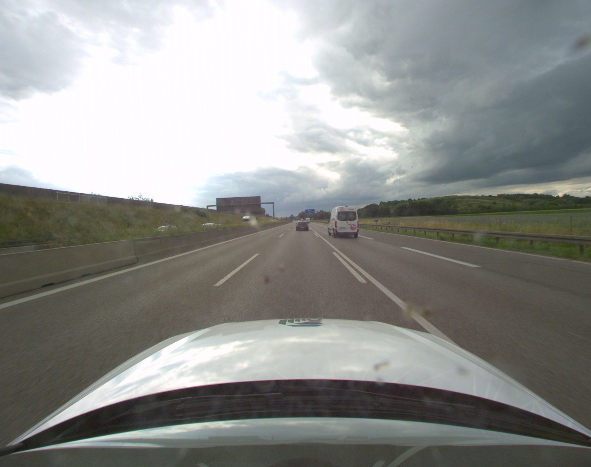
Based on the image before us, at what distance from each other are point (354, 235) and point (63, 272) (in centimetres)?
1803

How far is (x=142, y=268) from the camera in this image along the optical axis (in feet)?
29.5

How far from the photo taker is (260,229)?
1624 inches

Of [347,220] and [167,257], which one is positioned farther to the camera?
[347,220]

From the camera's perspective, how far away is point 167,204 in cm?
7648

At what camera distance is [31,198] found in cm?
3790

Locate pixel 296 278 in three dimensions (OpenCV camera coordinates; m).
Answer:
(0.03, 1.14, 7.02)

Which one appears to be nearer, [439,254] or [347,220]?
[439,254]

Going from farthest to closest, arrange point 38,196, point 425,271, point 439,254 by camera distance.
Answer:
point 38,196
point 439,254
point 425,271

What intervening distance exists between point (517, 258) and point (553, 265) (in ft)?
4.63

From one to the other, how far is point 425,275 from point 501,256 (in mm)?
5074

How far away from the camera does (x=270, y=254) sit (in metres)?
12.0

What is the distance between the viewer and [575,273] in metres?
6.82

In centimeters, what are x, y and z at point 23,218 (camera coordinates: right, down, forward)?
(-3298, -182, 3241)

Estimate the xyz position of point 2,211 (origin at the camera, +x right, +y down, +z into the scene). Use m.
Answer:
(-34.30, -2.64, 31.21)

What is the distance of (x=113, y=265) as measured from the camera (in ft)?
29.7

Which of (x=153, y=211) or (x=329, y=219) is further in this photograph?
(x=153, y=211)

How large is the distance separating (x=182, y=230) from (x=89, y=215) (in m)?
39.8

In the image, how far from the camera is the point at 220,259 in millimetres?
10744

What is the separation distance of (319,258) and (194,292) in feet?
18.8

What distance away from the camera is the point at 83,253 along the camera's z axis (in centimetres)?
791

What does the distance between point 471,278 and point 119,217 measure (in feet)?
191

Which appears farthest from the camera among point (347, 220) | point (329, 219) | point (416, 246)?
point (329, 219)
